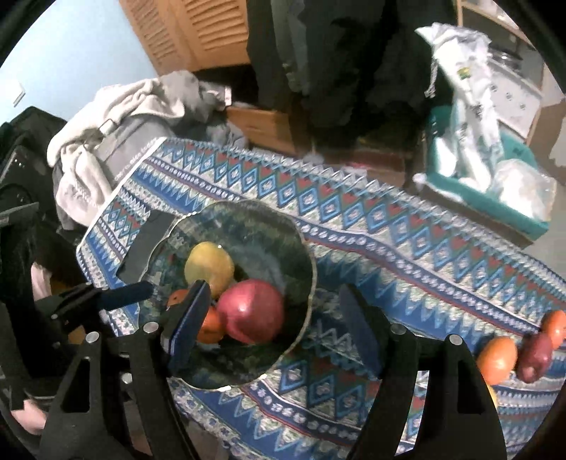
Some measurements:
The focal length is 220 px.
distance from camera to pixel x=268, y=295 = 20.3 centimetres.
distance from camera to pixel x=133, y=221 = 39.5 centimetres.
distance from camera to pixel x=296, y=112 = 68.0 centimetres.
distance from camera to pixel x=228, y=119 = 85.5 centimetres.
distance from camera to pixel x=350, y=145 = 69.3 centimetres.
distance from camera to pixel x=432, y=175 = 31.2 centimetres.
